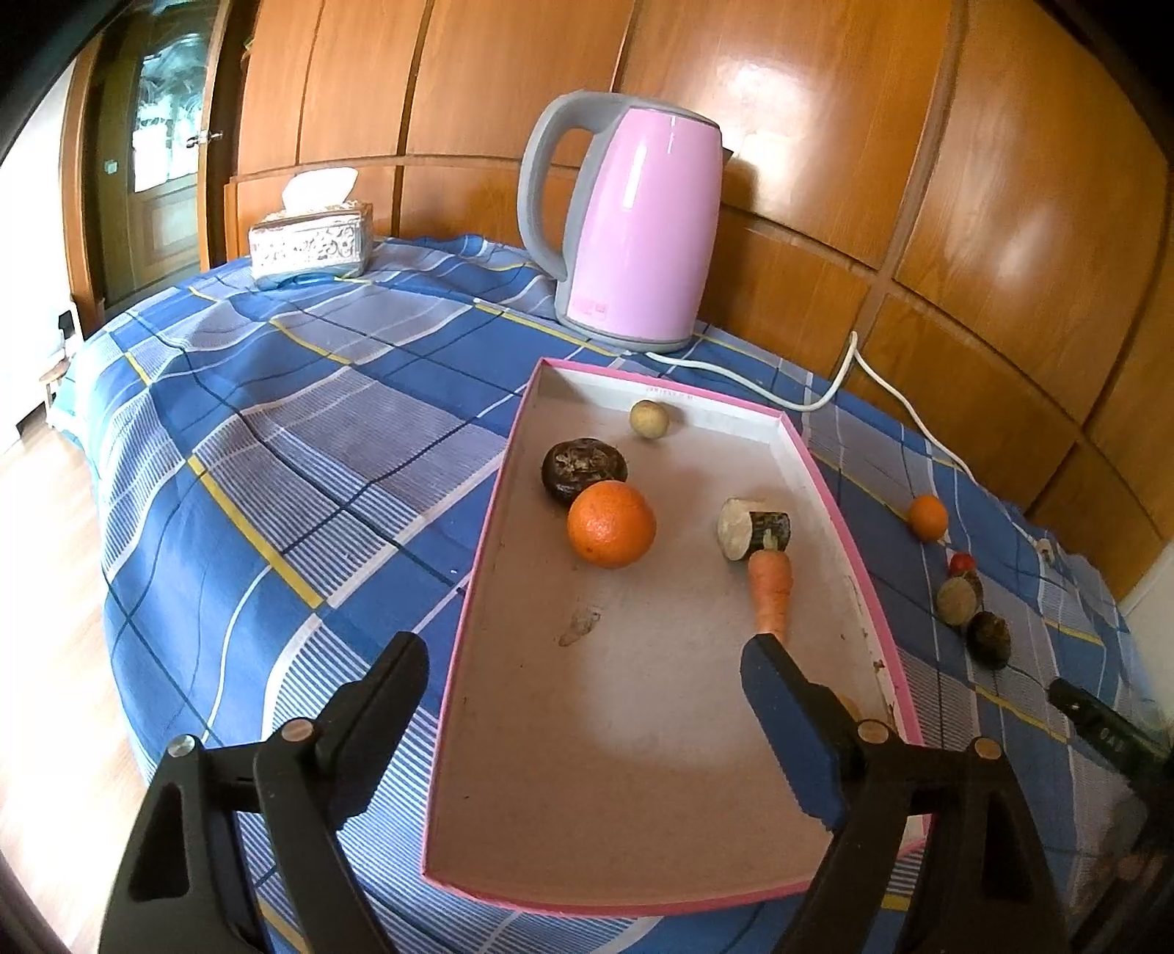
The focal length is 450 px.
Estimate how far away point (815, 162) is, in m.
0.35
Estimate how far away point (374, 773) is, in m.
0.07
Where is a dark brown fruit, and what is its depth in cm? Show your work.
Pixel: (572, 465)
Opposite edges: (543, 484), (617, 450)
Size in the image = √((617 − 543)² + (484 − 450)²) = 81 px
True size ≈ 4.4 cm
Depth = focal length × true size / size in the image = 450 × 4.4 / 81 = 24.4 cm
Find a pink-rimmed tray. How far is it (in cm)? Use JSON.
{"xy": [605, 773], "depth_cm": 14.2}
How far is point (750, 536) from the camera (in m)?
0.21
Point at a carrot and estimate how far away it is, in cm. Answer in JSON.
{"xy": [768, 568], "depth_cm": 19.7}
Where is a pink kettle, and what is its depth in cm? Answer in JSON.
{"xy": [629, 269], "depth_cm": 35.6}
